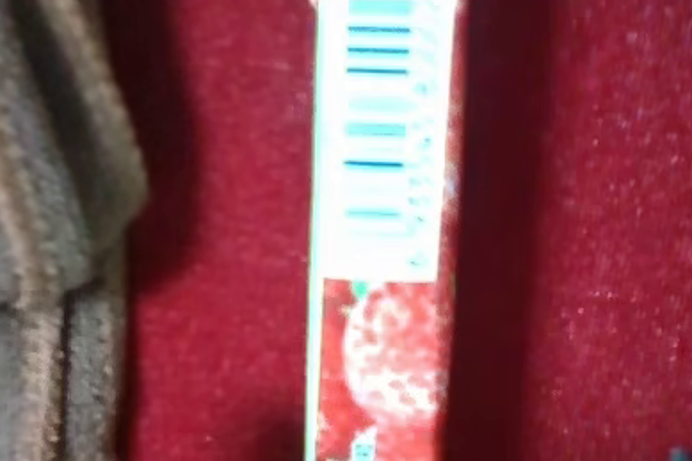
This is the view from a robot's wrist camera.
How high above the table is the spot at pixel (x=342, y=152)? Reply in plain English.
The spot at pixel (x=342, y=152) is 3 centimeters above the table.

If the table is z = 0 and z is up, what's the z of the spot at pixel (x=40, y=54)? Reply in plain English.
Measured up from the table, the spot at pixel (x=40, y=54) is at 2 centimeters.

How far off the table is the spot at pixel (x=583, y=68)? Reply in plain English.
Relative to the table, the height of the spot at pixel (x=583, y=68) is 0 centimeters.

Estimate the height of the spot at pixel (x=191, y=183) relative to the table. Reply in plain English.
Relative to the table, the height of the spot at pixel (x=191, y=183) is 0 centimeters.

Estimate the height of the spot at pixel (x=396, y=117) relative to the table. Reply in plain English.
The spot at pixel (x=396, y=117) is 3 centimeters above the table.

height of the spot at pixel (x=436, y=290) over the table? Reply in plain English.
The spot at pixel (x=436, y=290) is 3 centimeters above the table.

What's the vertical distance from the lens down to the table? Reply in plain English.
The camera is 15 centimeters above the table.

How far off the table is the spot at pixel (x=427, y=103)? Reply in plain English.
The spot at pixel (x=427, y=103) is 3 centimeters above the table.

